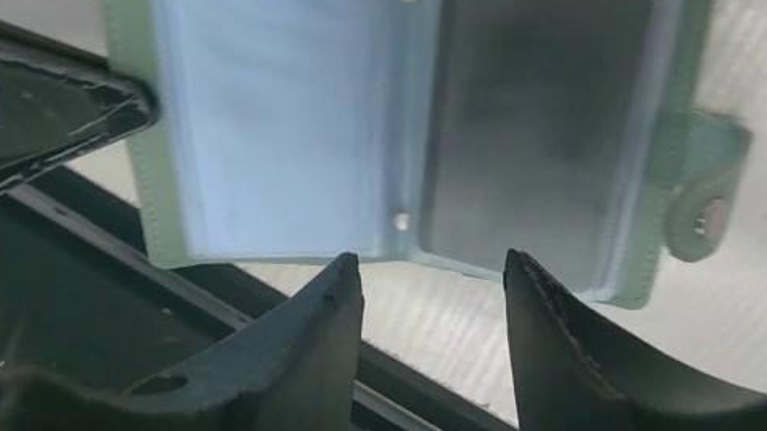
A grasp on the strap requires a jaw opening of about 0.015 m.
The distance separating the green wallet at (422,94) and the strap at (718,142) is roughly 0.083 m.
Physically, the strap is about 0.044 m in length.
